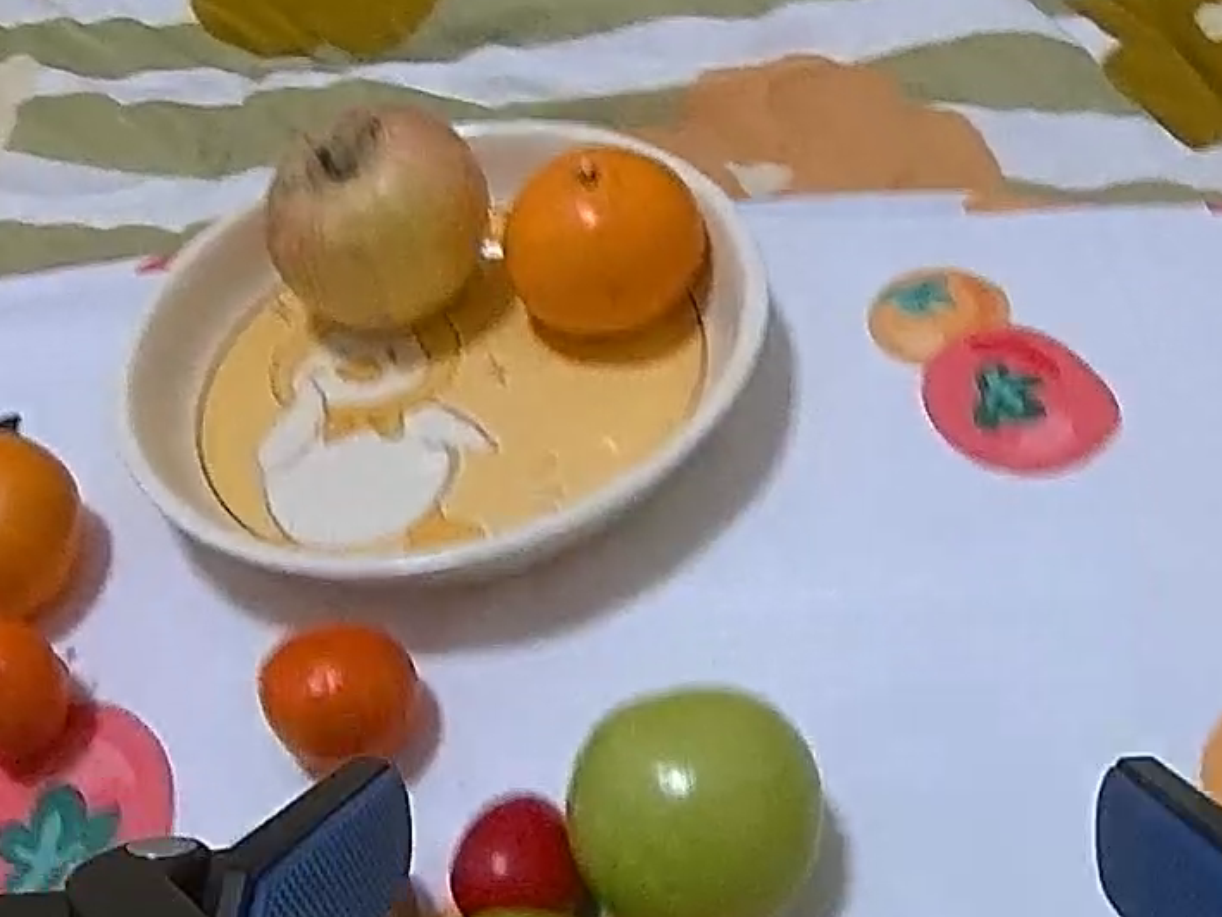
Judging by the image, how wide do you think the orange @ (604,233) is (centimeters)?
Just about 6.1cm.
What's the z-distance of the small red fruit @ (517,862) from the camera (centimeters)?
Roughly 26.4cm.
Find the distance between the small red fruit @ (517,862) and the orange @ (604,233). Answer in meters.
I get 0.189m.
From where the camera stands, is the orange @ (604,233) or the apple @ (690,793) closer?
The apple is closer.
